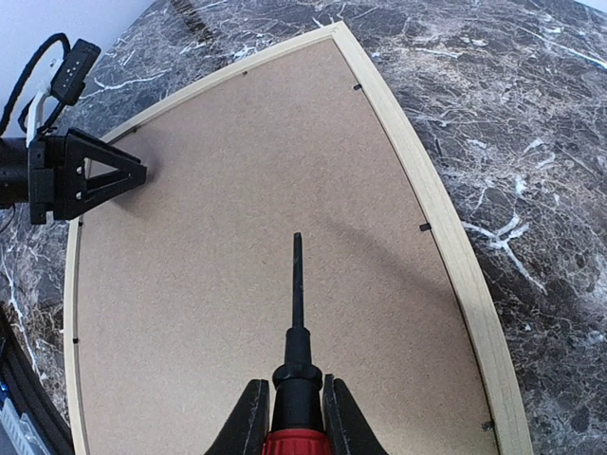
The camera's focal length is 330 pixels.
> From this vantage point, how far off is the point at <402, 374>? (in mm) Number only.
166
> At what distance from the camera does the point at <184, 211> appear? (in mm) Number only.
255
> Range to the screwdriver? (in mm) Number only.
117
